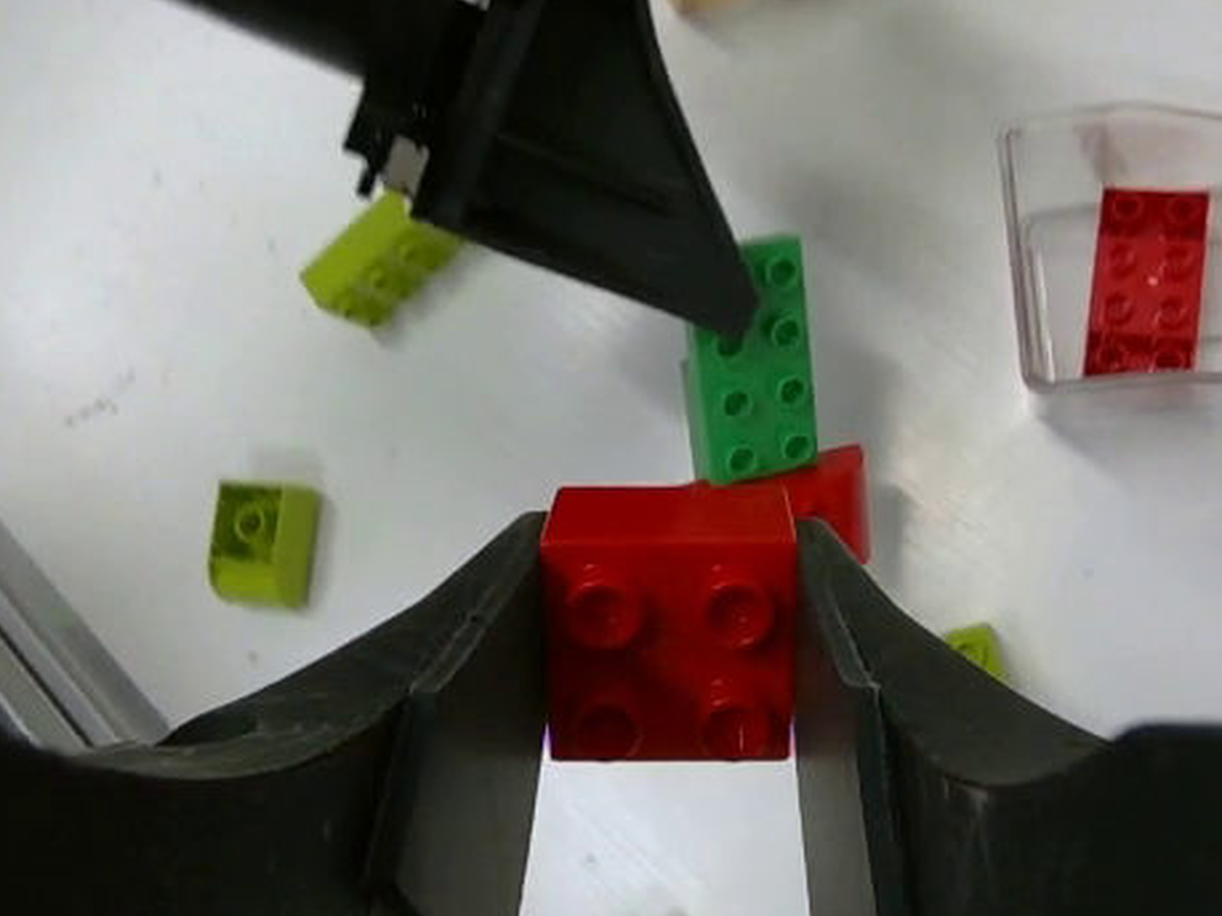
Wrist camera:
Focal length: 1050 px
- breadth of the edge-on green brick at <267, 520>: 3.8 centimetres
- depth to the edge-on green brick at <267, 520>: 39.5 centimetres
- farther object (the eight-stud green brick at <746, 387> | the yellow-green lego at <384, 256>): The yellow-green lego
